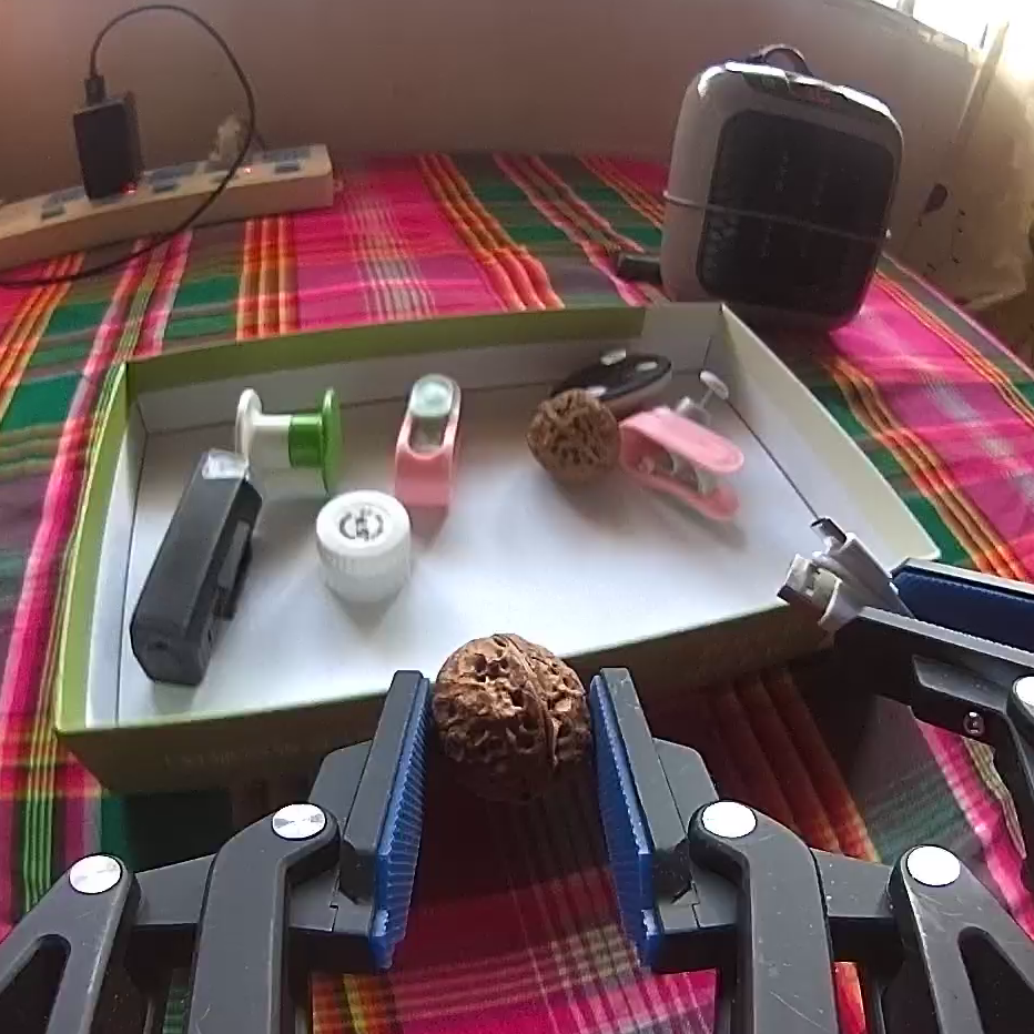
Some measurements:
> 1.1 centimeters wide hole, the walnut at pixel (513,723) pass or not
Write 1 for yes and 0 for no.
0
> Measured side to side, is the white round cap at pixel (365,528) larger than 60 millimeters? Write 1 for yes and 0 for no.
0
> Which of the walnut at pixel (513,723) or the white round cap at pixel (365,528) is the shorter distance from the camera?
the walnut
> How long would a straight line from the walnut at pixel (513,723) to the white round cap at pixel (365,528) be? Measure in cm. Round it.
approx. 10 centimeters
